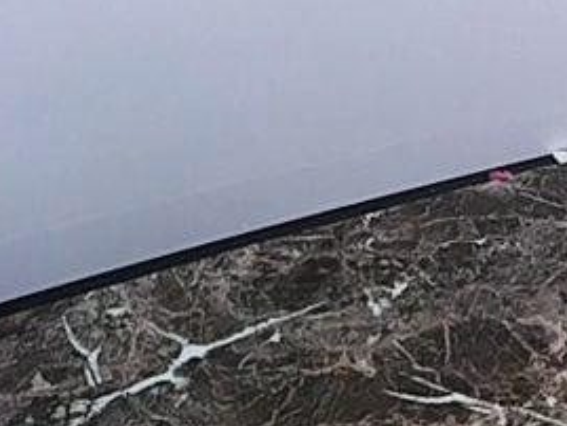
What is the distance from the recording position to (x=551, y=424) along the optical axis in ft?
1.432

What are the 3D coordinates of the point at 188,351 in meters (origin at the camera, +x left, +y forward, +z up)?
(0.064, 0.477, -0.092)

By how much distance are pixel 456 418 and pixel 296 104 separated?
260 millimetres

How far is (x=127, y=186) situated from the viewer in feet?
1.719

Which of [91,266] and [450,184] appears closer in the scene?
[91,266]

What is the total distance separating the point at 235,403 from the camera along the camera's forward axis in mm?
444

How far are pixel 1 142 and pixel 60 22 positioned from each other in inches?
3.57

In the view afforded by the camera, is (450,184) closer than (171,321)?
No

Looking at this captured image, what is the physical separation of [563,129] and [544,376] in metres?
0.336

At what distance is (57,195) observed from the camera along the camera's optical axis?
500 mm

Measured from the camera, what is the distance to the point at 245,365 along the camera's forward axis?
0.468 meters

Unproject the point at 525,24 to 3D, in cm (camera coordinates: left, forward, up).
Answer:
(-21.4, 60.8, 17.1)

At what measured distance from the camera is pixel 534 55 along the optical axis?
63.4cm

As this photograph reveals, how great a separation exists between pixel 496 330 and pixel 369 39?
9.36 inches

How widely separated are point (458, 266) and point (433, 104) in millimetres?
148

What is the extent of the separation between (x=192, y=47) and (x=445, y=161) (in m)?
0.282

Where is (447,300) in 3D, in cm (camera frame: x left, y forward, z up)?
(-12.2, 52.5, -6.3)

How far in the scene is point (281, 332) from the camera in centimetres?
49.3

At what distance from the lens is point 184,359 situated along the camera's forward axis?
0.470 m

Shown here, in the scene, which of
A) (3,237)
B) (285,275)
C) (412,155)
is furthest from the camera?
(412,155)

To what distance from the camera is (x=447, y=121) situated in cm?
63.4

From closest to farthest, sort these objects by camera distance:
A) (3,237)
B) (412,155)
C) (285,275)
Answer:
(3,237) → (285,275) → (412,155)
